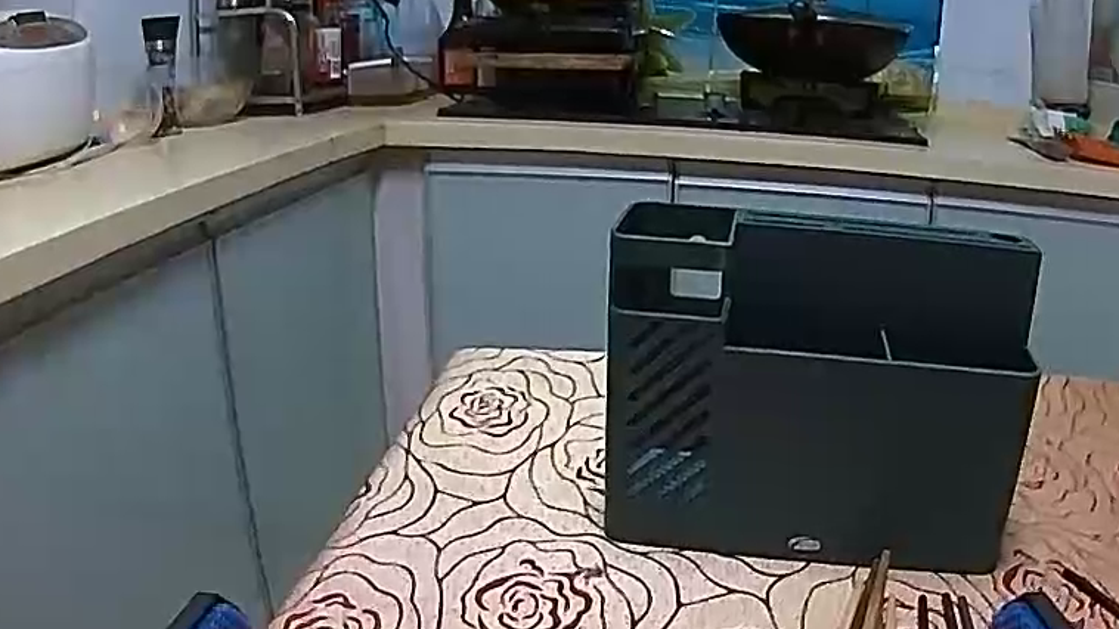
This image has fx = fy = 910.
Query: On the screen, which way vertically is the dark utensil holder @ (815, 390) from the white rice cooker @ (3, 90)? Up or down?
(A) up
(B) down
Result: (B) down
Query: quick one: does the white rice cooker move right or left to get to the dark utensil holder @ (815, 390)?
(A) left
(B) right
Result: (B) right
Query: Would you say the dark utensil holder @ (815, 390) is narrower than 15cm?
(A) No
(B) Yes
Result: (A) No
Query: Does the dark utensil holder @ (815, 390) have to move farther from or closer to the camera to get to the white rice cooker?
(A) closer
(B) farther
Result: (B) farther
